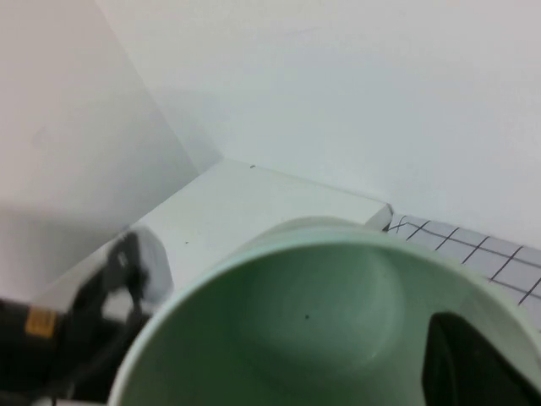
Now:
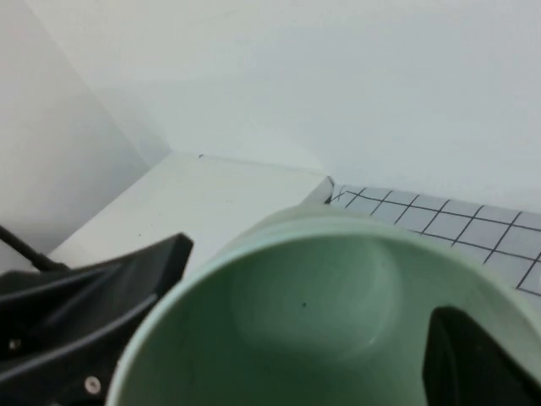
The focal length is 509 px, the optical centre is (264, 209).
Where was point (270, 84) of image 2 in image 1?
[339, 105]
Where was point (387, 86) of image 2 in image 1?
[470, 123]
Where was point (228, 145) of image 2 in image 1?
[283, 159]
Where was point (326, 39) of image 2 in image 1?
[409, 67]
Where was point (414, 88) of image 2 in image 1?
[501, 128]
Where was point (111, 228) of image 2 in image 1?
[157, 231]
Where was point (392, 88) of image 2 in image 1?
[476, 125]
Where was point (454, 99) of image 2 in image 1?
out of view
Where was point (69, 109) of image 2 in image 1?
[127, 108]
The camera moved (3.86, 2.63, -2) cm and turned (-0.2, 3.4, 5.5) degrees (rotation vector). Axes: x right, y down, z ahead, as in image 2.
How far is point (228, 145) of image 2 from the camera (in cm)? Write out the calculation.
In image 1: (283, 159)
Lens distortion: small
Corrected for the turn = (283, 159) rotated by (0.2, -3.4, -5.5) degrees = (248, 157)
Parallax in x = 248 - 228 = 20 px
Pixels from centre = 248 - 264 = -16 px
Depth = (focal length · move right - pixels from centre · move ahead) / parallax = (509 · 3.86 - (-16) · (-2)) / 20 = (1964.74 - 32) / 20 = 1932.74 / 20 = 96.6 cm
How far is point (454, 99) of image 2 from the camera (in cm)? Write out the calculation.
In image 1: out of view, so can't triangulate
Depth by eye ≈ 54.5 cm
